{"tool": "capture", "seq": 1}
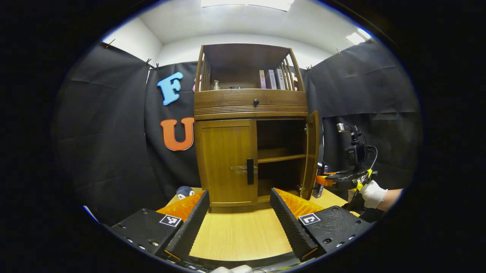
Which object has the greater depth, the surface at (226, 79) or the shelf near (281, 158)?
The surface at (226, 79).
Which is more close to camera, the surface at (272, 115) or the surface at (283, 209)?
The surface at (283, 209) is in front.
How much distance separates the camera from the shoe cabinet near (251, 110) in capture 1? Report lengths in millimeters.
Looks like 515 mm.
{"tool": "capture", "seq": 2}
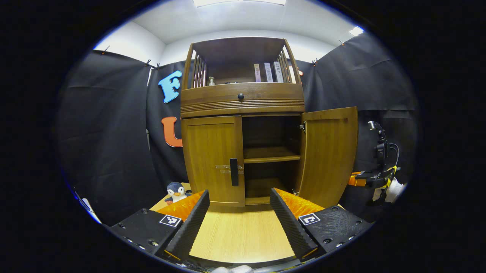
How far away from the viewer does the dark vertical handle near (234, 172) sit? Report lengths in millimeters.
The depth is 490 mm.
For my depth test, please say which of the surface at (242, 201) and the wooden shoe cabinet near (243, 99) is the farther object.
The surface at (242, 201), by depth.
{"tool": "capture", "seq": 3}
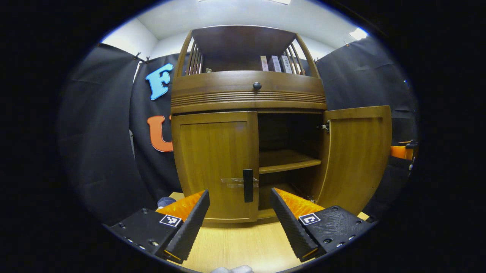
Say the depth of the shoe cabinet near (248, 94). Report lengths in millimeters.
Approximately 345 mm.
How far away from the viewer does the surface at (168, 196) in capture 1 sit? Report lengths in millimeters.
Somewhere near 913 mm.
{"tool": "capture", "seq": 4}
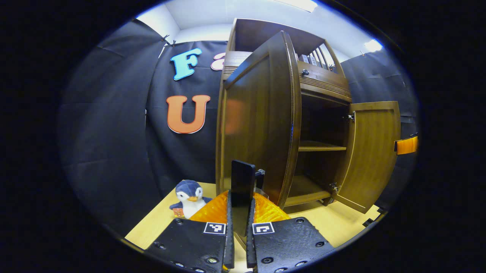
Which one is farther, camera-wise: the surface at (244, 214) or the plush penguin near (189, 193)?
That would be the plush penguin near (189, 193).
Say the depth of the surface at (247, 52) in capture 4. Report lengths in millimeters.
Close to 323 mm.
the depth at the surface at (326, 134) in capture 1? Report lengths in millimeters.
1037 mm or so.
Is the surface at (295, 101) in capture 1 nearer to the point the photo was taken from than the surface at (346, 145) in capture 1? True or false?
true
